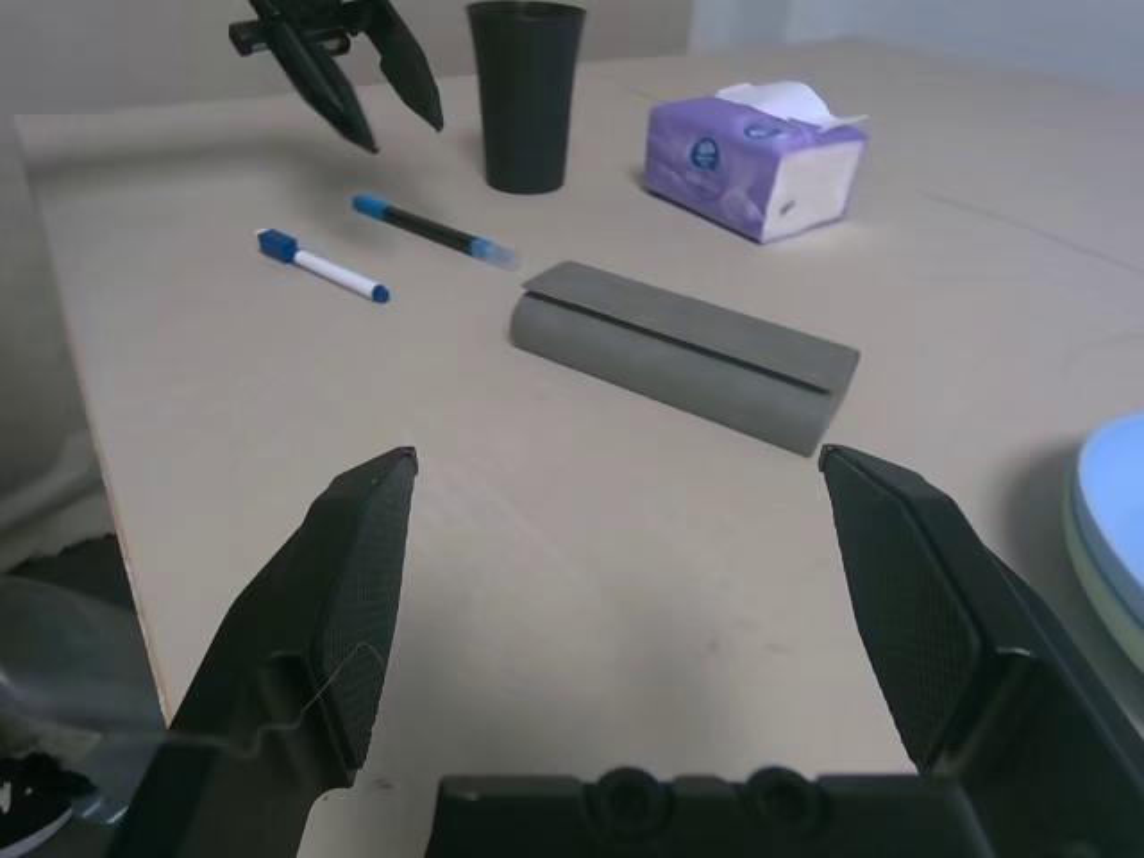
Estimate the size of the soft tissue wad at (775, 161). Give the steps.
Real size ≈ 14.9 cm
Edges: (649, 126), (851, 183)
Apparent size = √((851 − 649)² + (183 − 126)²) = 210 px
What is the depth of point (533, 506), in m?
0.276
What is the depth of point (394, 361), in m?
0.351
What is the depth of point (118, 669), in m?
0.391
